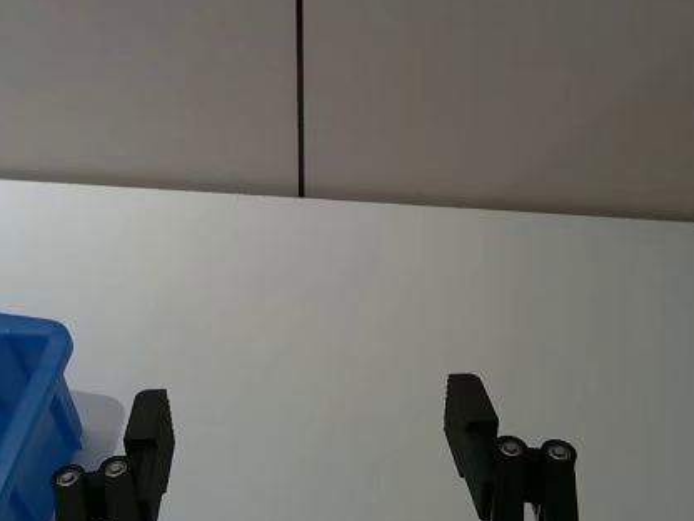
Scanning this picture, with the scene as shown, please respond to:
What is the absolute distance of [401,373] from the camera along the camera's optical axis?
1.228 feet

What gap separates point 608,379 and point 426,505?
131 millimetres

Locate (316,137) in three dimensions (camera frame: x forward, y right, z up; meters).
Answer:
(0.458, -0.022, 0.086)

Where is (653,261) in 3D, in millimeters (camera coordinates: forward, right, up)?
(447, 199, 0)

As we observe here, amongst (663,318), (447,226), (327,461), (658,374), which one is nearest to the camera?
(327,461)

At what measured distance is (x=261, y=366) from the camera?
1.223 feet

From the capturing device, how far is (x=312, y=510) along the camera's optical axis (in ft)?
1.027

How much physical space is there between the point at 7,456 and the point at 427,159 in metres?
0.323

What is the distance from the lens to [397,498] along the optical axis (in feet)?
1.049

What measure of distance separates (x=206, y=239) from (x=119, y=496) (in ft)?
1.054

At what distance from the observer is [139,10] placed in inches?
15.83

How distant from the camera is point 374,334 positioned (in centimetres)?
39.4

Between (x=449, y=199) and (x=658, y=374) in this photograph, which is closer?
(x=658, y=374)

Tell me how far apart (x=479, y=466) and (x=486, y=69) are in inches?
12.54

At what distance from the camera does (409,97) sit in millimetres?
433

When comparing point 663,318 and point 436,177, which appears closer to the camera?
point 663,318

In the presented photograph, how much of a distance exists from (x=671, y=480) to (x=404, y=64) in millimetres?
272

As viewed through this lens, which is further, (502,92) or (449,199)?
(449,199)

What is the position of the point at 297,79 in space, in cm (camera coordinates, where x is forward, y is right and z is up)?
(42.9, -3.3, 12.0)

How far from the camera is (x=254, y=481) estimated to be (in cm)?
32.2

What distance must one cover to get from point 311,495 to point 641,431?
0.568ft

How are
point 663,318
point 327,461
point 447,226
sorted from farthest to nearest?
point 447,226
point 663,318
point 327,461

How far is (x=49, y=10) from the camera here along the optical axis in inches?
15.93
